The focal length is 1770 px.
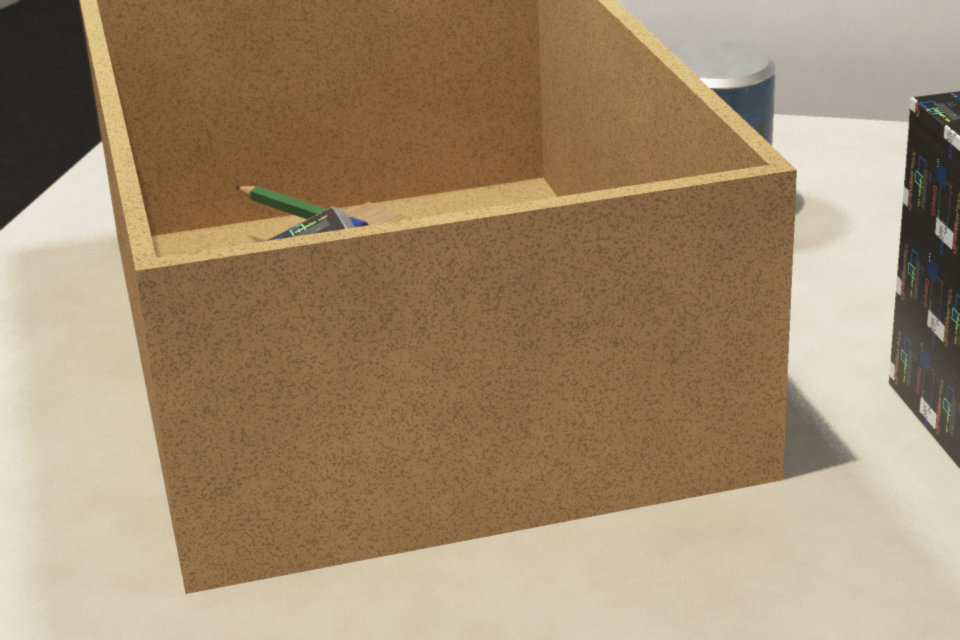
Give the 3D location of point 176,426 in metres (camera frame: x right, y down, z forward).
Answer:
(-0.135, 0.047, 0.787)

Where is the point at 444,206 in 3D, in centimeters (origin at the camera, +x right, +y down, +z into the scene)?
(-2.4, -7.6, 118.6)

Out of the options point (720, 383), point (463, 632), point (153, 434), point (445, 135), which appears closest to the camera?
point (463, 632)

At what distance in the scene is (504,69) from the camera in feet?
3.858

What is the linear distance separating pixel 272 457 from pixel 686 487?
0.209 meters

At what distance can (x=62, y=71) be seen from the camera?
12.134ft

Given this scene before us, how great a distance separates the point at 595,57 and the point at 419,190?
0.195 meters

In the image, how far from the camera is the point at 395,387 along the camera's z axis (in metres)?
0.807

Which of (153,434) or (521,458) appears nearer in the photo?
(521,458)

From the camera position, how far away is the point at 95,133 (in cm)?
339.0

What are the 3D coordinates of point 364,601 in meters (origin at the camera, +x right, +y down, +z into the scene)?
(-0.053, 0.130, 0.818)

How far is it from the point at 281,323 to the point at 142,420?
22.1 centimetres

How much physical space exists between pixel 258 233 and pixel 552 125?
207 mm

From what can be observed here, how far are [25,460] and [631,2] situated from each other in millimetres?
685

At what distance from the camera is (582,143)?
1112 mm

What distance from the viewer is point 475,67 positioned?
1.170 meters

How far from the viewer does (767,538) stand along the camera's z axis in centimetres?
84.8

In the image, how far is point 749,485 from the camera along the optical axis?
2.907 feet

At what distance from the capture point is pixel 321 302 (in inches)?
30.60

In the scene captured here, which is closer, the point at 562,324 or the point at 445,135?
the point at 562,324

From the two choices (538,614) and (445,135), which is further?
(445,135)

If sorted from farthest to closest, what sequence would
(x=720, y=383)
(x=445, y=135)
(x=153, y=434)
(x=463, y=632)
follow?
(x=445, y=135)
(x=153, y=434)
(x=720, y=383)
(x=463, y=632)

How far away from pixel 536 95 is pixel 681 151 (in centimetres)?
27.5
